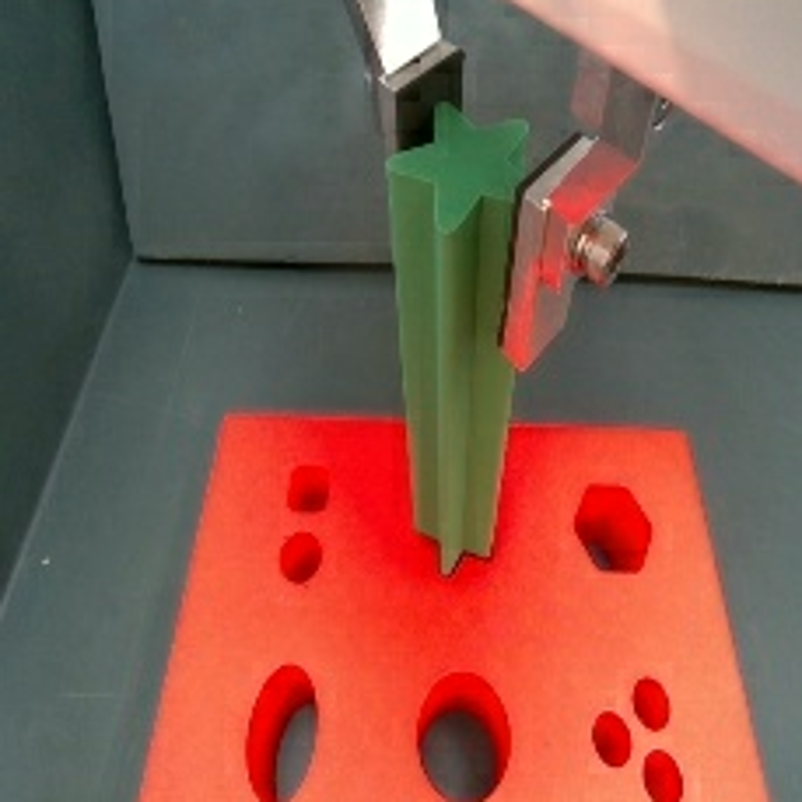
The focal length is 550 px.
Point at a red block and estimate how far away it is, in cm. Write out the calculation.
Location: (562, 653)
Endpoints: (180, 621), (726, 621)
Size in the image = 726 - 180 = 546 px
True size ≈ 23.0 cm
Distance = focal length * true size / size in the image = 550 * 23.0 / 546 = 23.2 cm
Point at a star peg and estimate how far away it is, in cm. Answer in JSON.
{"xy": [450, 358], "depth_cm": 14.1}
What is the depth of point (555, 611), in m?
0.233
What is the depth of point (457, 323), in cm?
13.7
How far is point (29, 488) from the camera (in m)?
0.297
